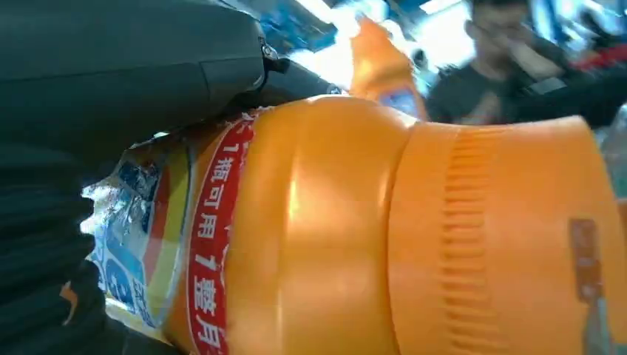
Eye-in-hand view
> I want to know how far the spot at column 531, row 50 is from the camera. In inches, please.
35.5 inches
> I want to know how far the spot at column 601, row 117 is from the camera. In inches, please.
23.6 inches
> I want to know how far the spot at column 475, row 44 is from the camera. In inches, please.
40.8 inches
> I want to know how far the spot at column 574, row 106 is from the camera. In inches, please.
24.3 inches
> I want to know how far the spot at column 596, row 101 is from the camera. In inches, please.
23.6 inches
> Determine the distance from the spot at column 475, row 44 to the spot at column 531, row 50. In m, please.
0.181 metres
